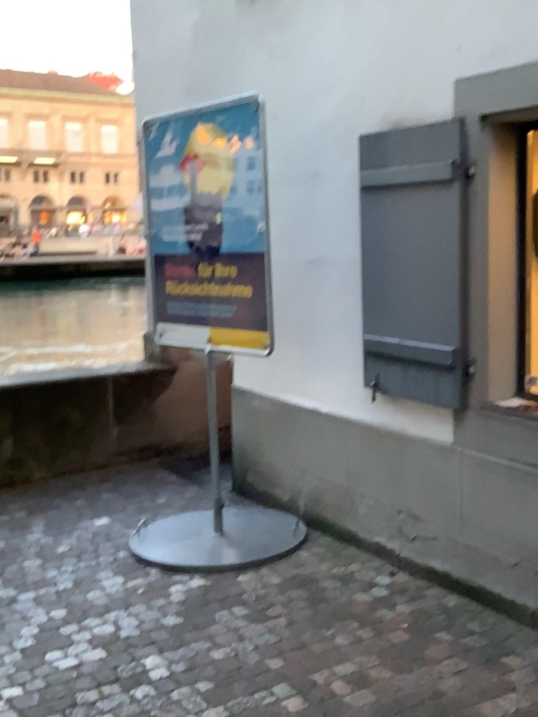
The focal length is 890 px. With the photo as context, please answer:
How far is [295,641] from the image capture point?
3500 mm

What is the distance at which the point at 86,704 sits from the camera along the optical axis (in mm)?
3083

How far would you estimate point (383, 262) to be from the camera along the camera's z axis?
4104mm

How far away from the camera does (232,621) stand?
3.73 metres

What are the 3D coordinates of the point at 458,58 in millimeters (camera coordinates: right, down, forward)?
(776, -1232, 3622)

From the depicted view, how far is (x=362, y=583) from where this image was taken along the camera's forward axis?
13.4ft

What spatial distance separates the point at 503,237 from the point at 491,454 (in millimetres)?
904

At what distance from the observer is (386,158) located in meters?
3.99

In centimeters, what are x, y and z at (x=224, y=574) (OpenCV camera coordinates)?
(-21, 104, 430)

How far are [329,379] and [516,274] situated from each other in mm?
1297

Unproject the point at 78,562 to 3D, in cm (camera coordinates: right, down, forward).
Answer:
(-97, 104, 456)

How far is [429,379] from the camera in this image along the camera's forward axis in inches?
156

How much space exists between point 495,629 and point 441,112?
2134mm

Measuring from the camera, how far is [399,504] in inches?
168

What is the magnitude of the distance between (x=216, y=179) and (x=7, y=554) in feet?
7.39

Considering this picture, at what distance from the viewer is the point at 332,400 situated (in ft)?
15.4
